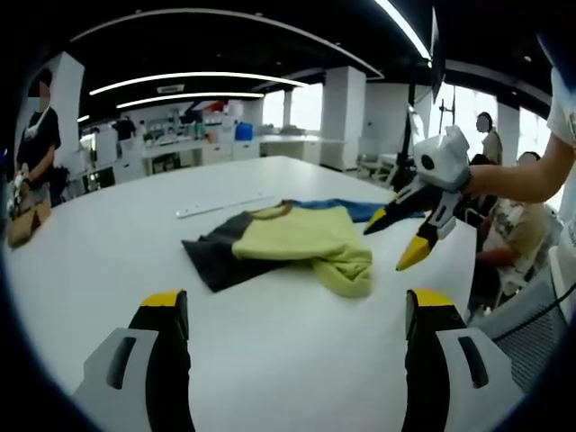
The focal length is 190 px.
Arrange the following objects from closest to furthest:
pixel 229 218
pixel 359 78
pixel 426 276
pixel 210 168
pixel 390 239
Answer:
1. pixel 426 276
2. pixel 390 239
3. pixel 229 218
4. pixel 210 168
5. pixel 359 78

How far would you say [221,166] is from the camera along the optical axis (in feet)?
3.02

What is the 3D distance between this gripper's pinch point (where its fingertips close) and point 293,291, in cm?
14.5

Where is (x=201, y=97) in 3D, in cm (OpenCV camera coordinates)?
(-332.4, -401.7, 521.7)

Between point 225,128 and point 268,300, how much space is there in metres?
2.50

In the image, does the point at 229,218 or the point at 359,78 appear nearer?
the point at 229,218

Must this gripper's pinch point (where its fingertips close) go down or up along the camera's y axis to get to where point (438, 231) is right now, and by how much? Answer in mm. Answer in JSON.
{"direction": "up", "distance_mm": 27}

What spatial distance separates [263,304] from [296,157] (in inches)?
123.64

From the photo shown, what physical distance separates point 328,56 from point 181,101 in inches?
192.20

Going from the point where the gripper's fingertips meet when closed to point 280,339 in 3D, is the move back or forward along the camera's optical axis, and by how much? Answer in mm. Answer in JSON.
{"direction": "forward", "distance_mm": 59}

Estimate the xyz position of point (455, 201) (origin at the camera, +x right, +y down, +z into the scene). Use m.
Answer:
(0.205, -0.014, 0.181)

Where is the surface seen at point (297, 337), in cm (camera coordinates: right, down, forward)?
(0.2, 14.5, 18.8)

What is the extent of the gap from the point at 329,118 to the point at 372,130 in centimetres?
125.5

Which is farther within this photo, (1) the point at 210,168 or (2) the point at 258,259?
(1) the point at 210,168

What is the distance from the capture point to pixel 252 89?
5.87m

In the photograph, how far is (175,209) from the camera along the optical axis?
1.520ft

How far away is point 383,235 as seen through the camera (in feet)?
1.32

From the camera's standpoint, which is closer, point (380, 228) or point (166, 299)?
point (166, 299)

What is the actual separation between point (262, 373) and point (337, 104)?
474.0 centimetres

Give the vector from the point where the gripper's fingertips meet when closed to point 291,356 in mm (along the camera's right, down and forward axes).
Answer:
(-3, 106, 39)

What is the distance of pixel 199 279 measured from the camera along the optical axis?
0.835 feet

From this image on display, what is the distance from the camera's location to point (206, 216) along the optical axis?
1.444ft

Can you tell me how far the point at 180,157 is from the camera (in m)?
3.95

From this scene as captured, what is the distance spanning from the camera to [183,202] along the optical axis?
0.51 metres

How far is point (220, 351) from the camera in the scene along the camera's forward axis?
0.16 m

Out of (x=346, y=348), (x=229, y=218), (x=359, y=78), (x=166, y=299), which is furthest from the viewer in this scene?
(x=359, y=78)

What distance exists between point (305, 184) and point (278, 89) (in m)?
6.43
